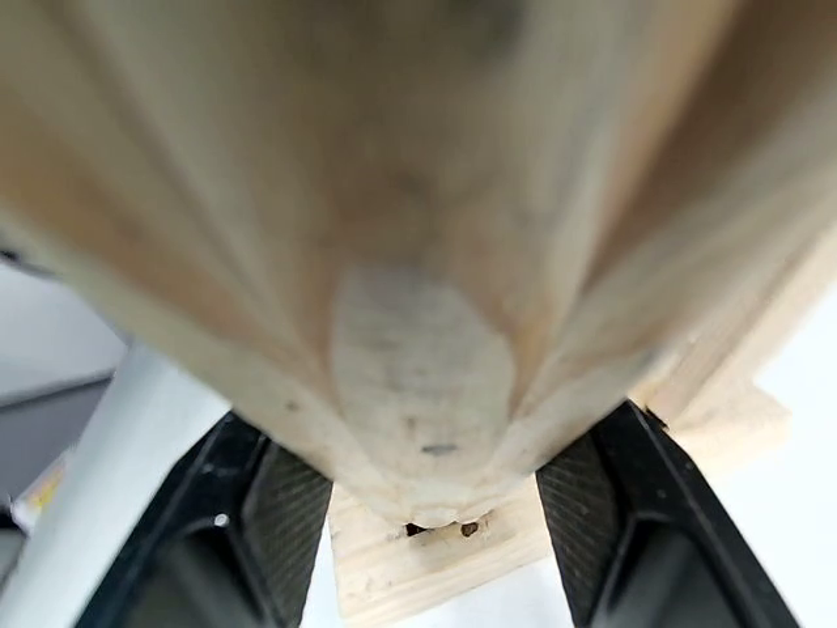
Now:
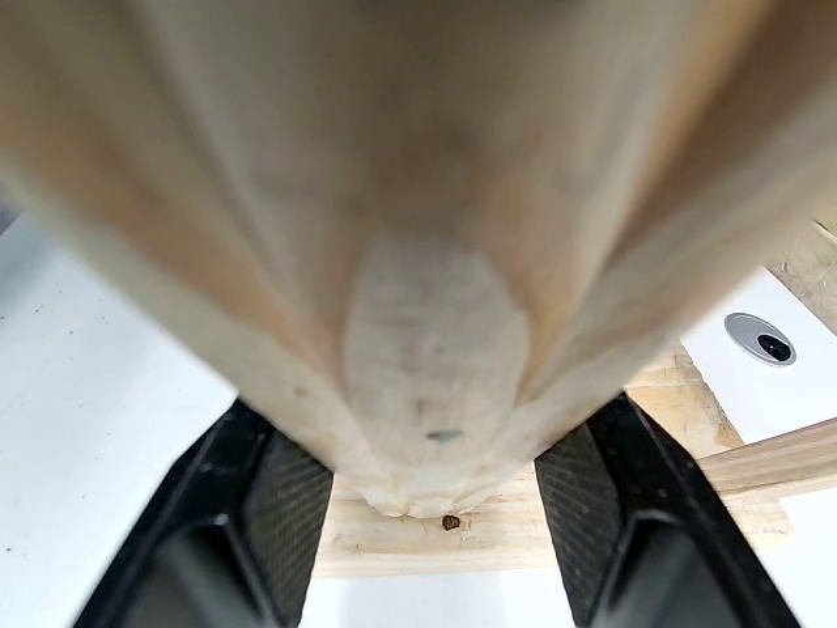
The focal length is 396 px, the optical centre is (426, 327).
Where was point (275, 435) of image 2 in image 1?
on the gripper
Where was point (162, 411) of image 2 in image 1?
hidden
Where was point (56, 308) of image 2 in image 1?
[160, 414]
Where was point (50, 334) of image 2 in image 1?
[161, 431]
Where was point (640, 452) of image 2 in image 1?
on the gripper
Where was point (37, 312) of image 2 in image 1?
[146, 421]
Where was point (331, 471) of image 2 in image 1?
on the gripper
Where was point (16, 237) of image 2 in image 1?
[113, 381]
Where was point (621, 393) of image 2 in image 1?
on the gripper
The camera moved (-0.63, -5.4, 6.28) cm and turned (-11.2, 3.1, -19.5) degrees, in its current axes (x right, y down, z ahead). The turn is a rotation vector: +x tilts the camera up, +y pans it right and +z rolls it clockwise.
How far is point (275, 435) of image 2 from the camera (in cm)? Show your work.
In image 1: it moves with the camera, so can't triangulate
Depth by eye ≈ 6.2 cm
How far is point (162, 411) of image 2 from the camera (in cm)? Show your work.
In image 1: hidden, so can't triangulate
Depth by eye ≈ 19.7 cm
